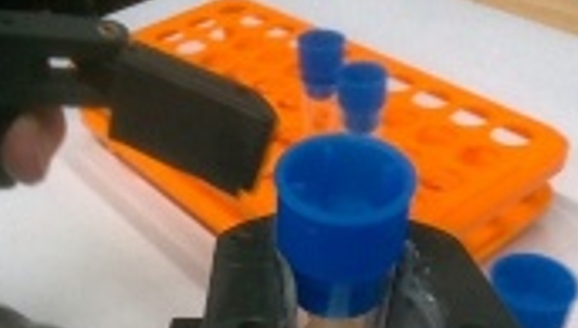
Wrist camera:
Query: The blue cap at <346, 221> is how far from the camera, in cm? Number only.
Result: 7.0
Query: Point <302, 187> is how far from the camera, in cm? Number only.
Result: 7.6
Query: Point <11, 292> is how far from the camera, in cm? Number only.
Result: 32.9
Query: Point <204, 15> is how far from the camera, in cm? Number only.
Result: 45.3
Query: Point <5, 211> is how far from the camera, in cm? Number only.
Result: 38.2
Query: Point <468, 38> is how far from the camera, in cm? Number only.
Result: 50.4
